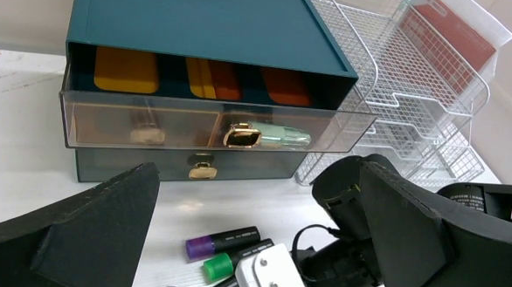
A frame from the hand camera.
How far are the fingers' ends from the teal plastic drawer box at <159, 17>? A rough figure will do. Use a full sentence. Measured from the fingertips, the teal plastic drawer box at <159, 17> is 11 in away.
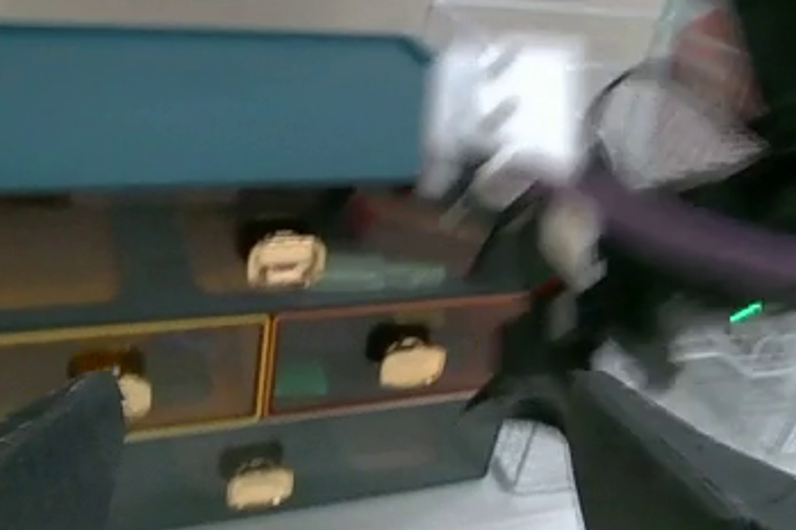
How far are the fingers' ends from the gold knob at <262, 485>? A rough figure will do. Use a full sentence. Measured from the fingertips, the gold knob at <262, 485> is 15 in away.
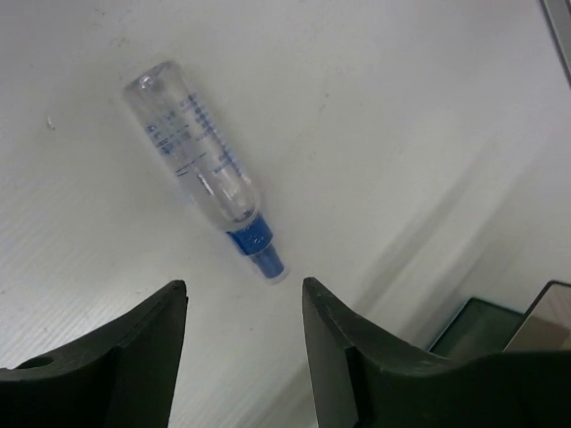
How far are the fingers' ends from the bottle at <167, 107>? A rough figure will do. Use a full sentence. Measured from the fingertips, the bottle at <167, 107> is 4 in away.
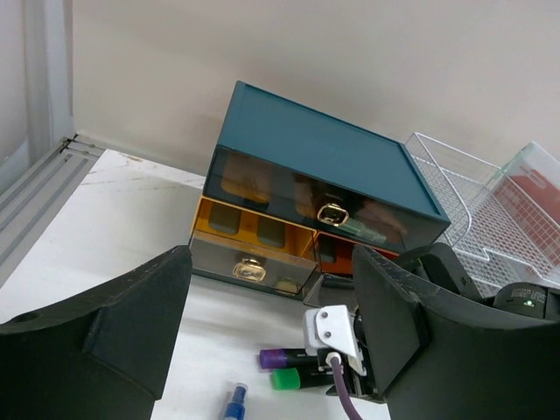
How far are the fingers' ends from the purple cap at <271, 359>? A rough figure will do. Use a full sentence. Measured from the fingertips, the purple cap at <271, 359> is 14 in away.
